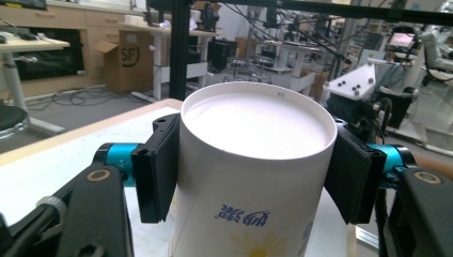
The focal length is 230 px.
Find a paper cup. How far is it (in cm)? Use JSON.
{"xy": [259, 134], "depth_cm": 8.4}
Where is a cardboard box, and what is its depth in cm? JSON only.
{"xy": [127, 55], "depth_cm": 236.1}
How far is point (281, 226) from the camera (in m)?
0.078
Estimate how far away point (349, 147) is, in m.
0.081
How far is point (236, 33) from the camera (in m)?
4.647
